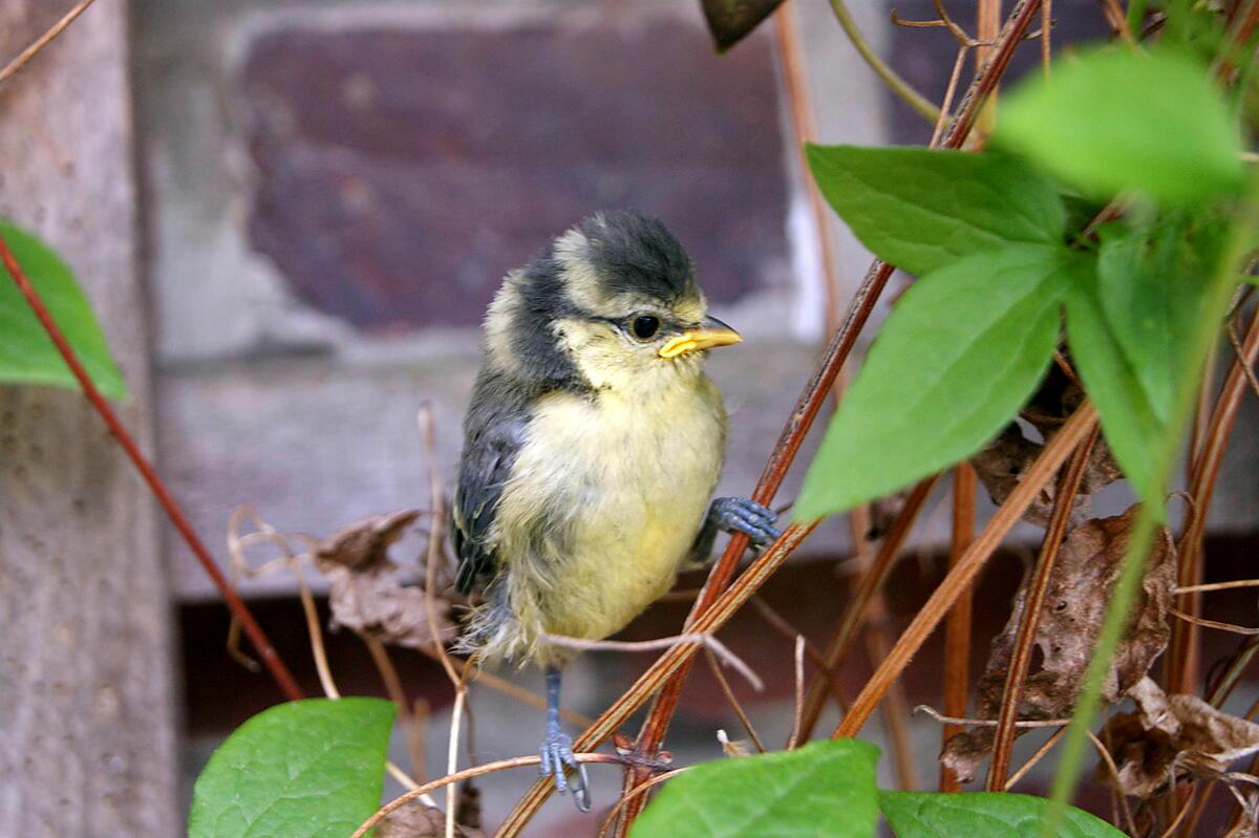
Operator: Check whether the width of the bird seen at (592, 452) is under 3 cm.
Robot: No
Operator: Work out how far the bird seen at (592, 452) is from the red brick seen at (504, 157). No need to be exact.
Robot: The distance is about 10 cm.
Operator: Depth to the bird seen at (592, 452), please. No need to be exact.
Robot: It's about 27 cm away.
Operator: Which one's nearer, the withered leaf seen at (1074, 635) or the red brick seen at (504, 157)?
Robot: The withered leaf.
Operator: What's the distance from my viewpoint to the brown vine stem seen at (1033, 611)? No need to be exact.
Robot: That's 22 cm.
